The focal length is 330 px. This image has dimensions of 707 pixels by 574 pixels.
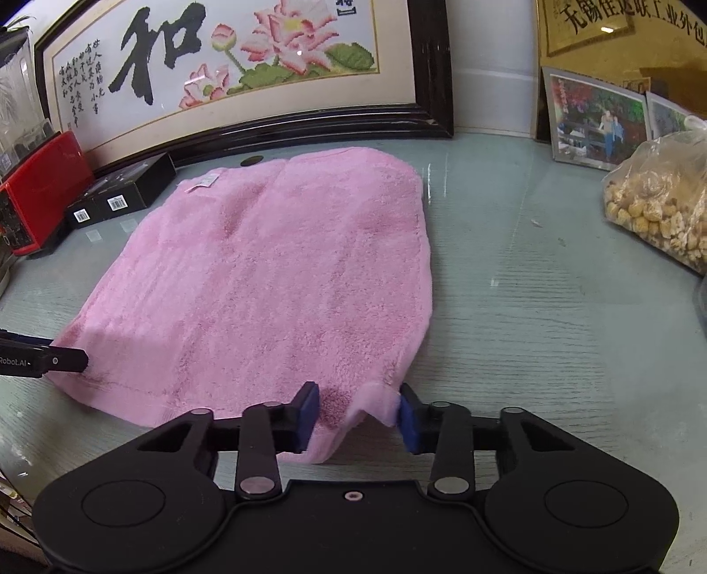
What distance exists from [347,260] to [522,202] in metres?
0.199

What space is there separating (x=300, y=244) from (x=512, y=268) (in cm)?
17.1

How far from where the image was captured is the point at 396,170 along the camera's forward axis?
0.315m

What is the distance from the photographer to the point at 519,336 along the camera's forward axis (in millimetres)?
196

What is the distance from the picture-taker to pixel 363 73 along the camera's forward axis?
1.210ft

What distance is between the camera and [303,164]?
0.372 m

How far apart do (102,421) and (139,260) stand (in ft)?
0.589

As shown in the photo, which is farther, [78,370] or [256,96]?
[256,96]

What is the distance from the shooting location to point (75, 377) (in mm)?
200

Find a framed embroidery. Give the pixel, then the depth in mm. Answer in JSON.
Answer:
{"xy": [230, 75], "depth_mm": 386}

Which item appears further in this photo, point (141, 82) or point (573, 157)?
point (141, 82)

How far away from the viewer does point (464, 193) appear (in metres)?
0.313

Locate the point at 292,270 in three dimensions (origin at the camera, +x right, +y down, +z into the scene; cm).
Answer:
(-4.8, -3.1, 24.7)

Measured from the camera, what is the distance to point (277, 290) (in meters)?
0.234

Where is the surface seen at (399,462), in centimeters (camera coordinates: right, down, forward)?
(2.2, 7.6, 15.2)

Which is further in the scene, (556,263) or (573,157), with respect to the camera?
(573,157)

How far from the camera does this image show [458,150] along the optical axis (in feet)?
1.260

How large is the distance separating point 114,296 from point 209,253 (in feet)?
0.365
